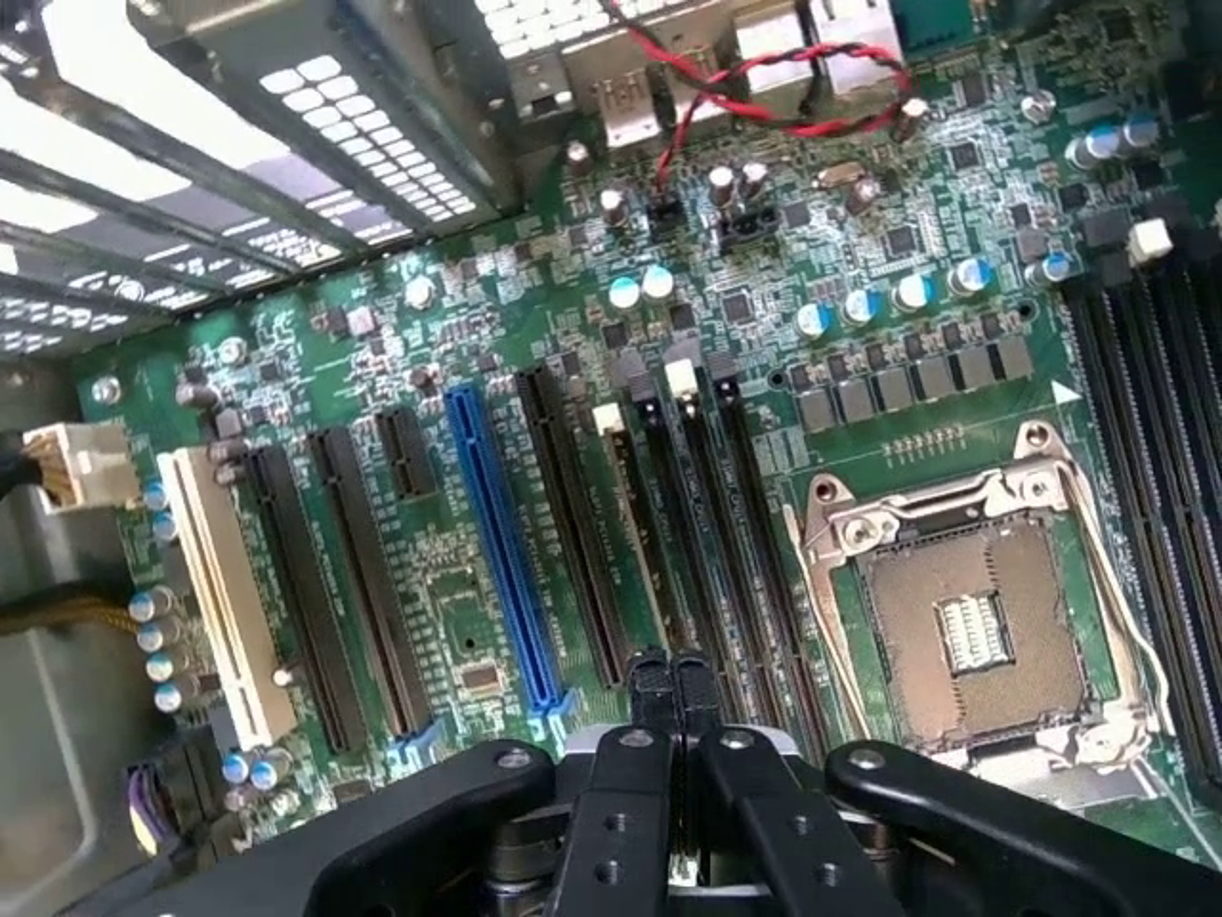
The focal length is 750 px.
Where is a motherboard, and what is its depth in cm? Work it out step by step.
Pixel: (760, 419)
Opposite edges: (126, 433), (1098, 433)
Apparent size = 1098 - 126 = 972 px
Actual size ≈ 27.3 cm
Distance = focal length × actual size / apparent size = 750 × 27.3 / 972 = 21.1 cm
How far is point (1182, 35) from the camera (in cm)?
18.9
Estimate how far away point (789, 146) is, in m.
0.20
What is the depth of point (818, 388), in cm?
20.0
